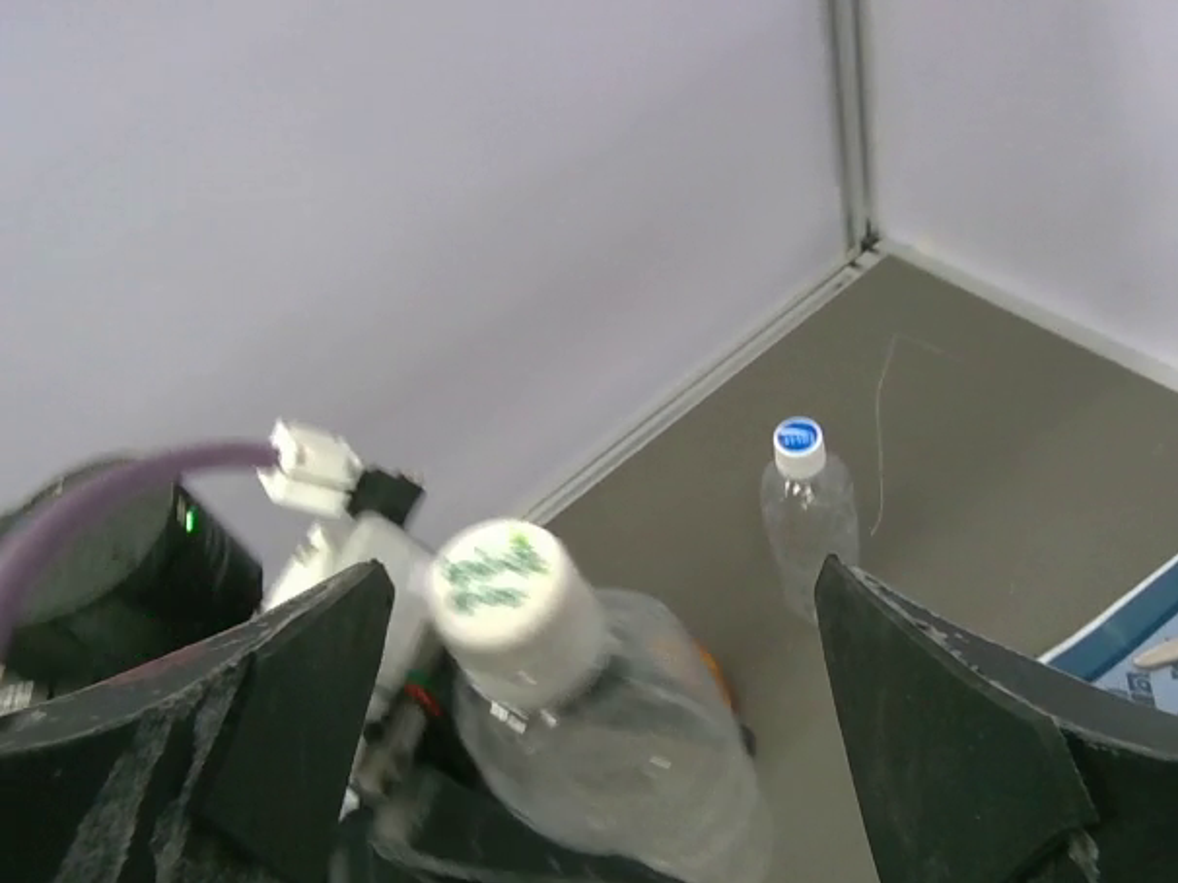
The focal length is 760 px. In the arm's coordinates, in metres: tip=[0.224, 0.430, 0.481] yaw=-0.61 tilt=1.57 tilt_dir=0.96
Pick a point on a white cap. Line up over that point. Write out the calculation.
White cap: at (516, 613)
Going straight down, the gripper lands at: (648, 660)
Offset right in the picture ≈ -0.015 m
Offset up in the picture ≈ -0.009 m (measured parallel to the ground, though from here the point appears above the landing spot)
Picture right, in the arm's axes = (cos(yaw), sin(yaw)) = (cos(-0.61), sin(-0.61)) = (0.820, -0.573)
Picture up, in the arm's axes = (-sin(yaw), cos(yaw)) = (0.573, 0.820)
Move = offset right × picture right + offset up × picture up = -0.015 × (0.820, -0.573) + (-0.009) × (0.573, 0.820) = (-0.017, 0.001) m
Target = tip + move = (0.224, 0.430) + (-0.017, 0.001) = (0.207, 0.431) m
Length of the move = √((-0.017)² + 0.001²) = 0.017 m
Lined up already (within 0.02 m)? 0.017 < 0.02, so yes
